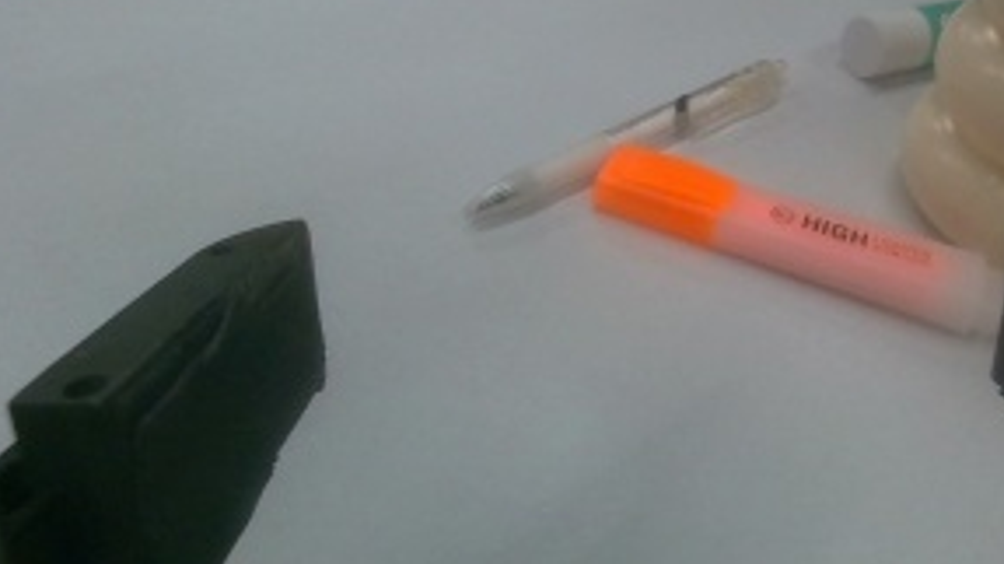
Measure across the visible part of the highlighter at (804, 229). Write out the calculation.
Actual span: about 2.1 cm
Edges: (791, 272), (813, 205)
Span in pixels = sqrt((813 - 791)^2 + (272 - 205)^2) = 71 px
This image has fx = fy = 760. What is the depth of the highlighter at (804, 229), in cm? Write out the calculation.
Depth = focal length * actual span / span in pixels = 760 * 2.1 / 71 = 22.5 cm
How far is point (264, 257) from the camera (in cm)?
7.9
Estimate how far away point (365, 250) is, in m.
0.22
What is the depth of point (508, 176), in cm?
23.6
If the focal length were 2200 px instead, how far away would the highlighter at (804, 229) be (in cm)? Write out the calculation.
Depth = focal length * actual span / span in pixels = 2200 * 2.1 / 71 = 65.1 cm
